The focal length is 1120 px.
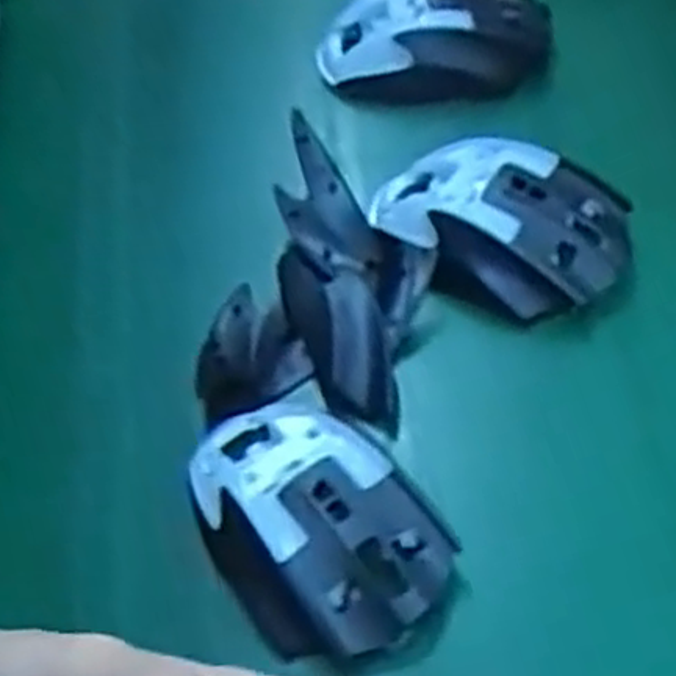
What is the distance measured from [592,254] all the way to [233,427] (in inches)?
6.48

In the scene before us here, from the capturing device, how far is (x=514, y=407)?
1.816 ft

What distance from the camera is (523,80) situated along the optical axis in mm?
566

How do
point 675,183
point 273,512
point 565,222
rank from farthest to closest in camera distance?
point 675,183 → point 565,222 → point 273,512

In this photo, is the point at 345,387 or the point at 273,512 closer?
the point at 273,512

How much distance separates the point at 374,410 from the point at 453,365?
72 millimetres

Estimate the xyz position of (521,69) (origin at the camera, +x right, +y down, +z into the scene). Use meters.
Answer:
(0.092, -0.134, 0.562)

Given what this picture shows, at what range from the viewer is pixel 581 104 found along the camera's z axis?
2.075 ft

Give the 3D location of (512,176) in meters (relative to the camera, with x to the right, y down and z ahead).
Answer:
(0.074, -0.069, 0.474)

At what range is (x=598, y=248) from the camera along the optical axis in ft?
1.532

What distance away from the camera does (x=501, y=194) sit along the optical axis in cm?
47.1

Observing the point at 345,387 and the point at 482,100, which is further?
the point at 482,100

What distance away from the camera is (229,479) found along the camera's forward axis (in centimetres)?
41.6

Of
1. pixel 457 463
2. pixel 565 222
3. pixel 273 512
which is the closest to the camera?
pixel 273 512

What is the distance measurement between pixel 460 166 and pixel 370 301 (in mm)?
72

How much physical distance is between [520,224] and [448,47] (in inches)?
5.33

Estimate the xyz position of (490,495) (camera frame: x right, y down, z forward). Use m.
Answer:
(0.075, 0.078, 0.548)

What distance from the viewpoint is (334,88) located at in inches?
22.80

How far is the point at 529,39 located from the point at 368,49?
0.081 metres

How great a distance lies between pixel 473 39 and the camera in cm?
56.2

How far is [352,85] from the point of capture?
574mm

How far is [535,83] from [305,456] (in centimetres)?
25.8

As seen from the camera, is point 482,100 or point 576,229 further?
point 482,100
